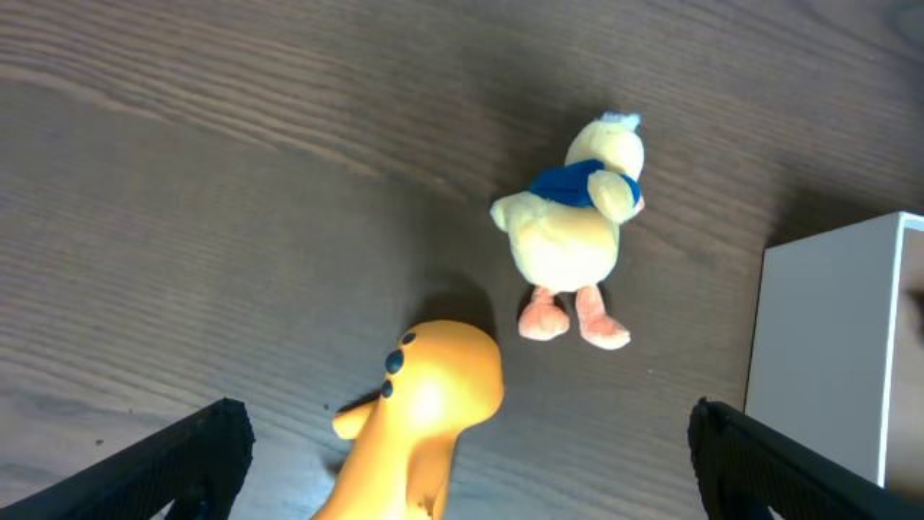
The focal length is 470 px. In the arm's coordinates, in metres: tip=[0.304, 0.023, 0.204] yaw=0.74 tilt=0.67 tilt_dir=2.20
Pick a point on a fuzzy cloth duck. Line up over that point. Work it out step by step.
Fuzzy cloth duck: pixel (559, 218)
Spot straight below the gripper: (439, 384)
Error right in the image ~ 0.065 m
Error up in the image ~ 0.091 m
Image right, in the arm's axes = (cos(yaw), sin(yaw)) = (cos(0.74), sin(0.74)) = (0.738, 0.674)
Image up, in the arm's axes = (-sin(yaw), cos(yaw)) = (-0.674, 0.738)
Move = error right * image right + error up * image up = 0.065 * (0.738, 0.674) + 0.091 * (-0.674, 0.738) = (-0.013, 0.111) m
Goal = tip + move = (0.304, 0.023) + (-0.013, 0.111) = (0.291, 0.134) m
Length of the move = sqrt((-0.013)**2 + 0.111**2) = 0.112 m
Lined up before moving (within 0.02 m)? 0.112 >= 0.02, so no
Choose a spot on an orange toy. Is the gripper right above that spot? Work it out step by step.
Orange toy: pixel (441, 396)
Spot straight below the gripper: (439, 384)
Error right in the image ~ 0.001 m
Error up in the image ~ -0.006 m
Image right, in the arm's axes = (cos(yaw), sin(yaw)) = (cos(0.74), sin(0.74)) = (0.738, 0.674)
Image up, in the arm's axes = (-sin(yaw), cos(yaw)) = (-0.674, 0.738)
Move = error right * image right + error up * image up = 0.001 * (0.738, 0.674) + (-0.006) * (-0.674, 0.738) = (0.005, -0.004) m
Goal = tip + move = (0.304, 0.023) + (0.005, -0.004) = (0.309, 0.019) m
Length of the move = sqrt(0.005**2 + (-0.004)**2) = 0.006 m
Lined up (within 0.02 m)? 0.006 < 0.02, so yes
